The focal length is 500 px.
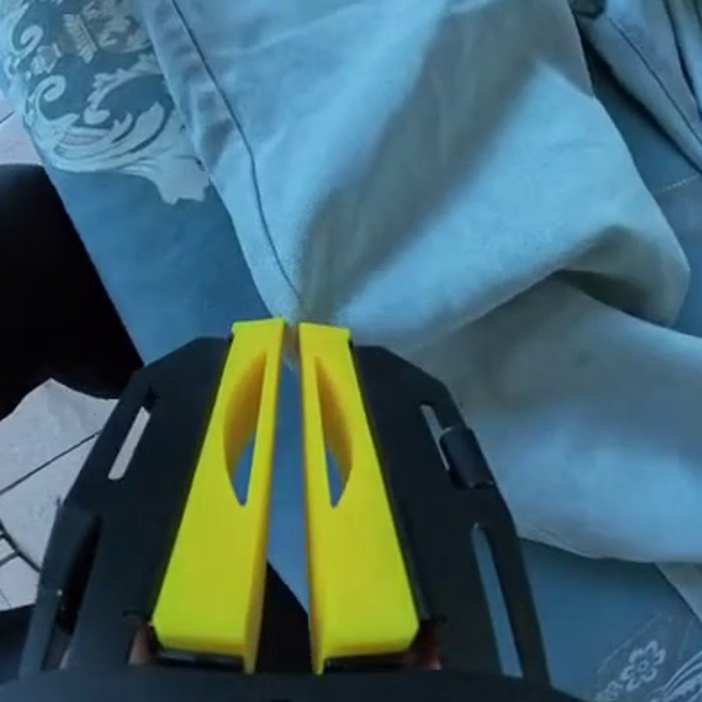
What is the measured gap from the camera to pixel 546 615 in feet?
0.84

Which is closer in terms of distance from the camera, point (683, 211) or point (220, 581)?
point (220, 581)

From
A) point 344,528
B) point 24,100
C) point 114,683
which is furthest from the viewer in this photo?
point 24,100

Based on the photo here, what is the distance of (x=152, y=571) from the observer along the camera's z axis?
0.06 m

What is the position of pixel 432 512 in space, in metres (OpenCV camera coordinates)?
(0.013, 0.026, 0.078)

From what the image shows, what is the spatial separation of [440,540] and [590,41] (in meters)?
0.30

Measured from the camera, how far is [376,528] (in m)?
0.07

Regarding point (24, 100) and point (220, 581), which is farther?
point (24, 100)

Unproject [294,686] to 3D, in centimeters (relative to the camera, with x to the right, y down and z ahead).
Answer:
(-0.5, 3.7, 4.8)

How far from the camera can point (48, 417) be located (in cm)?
76.6

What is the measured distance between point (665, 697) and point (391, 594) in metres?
0.37

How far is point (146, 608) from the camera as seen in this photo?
5.8cm

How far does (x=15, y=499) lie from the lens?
77.8 cm

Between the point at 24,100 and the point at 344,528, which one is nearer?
the point at 344,528

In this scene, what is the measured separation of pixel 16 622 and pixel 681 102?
506mm

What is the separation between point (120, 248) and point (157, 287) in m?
0.03

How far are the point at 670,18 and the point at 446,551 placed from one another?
1.063 feet

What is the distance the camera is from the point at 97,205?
23.6 centimetres

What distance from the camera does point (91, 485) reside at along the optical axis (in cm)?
7.2

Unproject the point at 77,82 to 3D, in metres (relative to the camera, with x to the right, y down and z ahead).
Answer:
(-0.151, -0.153, 0.230)

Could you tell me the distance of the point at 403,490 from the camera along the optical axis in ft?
0.26

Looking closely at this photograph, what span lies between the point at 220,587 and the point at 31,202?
0.950 ft

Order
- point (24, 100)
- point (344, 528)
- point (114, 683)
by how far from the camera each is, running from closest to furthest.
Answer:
1. point (114, 683)
2. point (344, 528)
3. point (24, 100)
